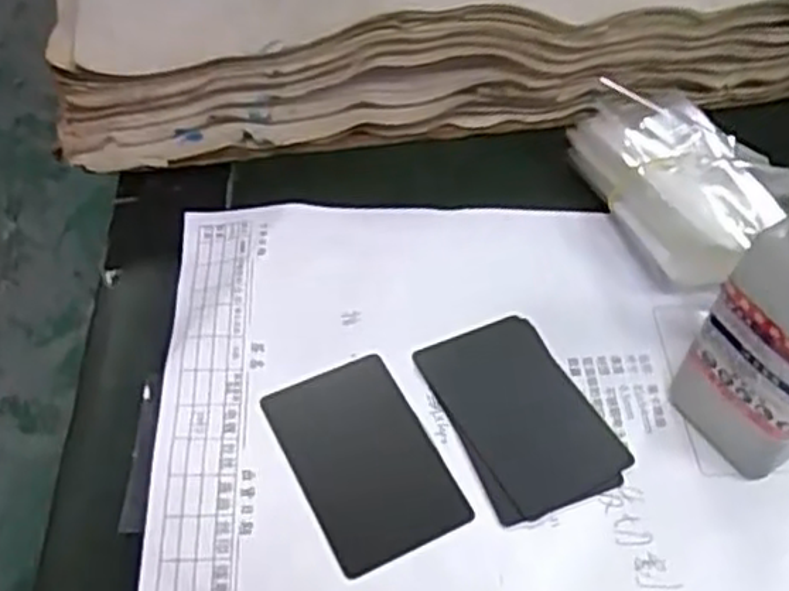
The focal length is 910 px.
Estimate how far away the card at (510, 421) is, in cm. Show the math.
Edges: (479, 327), (575, 503)
Physical span ≈ 8.3 cm
Span in pixels = √((575 − 479)² + (503 − 327)²) = 200 px
Depth = focal length × physical span / span in pixels = 910 × 8.3 / 200 = 37.8 cm
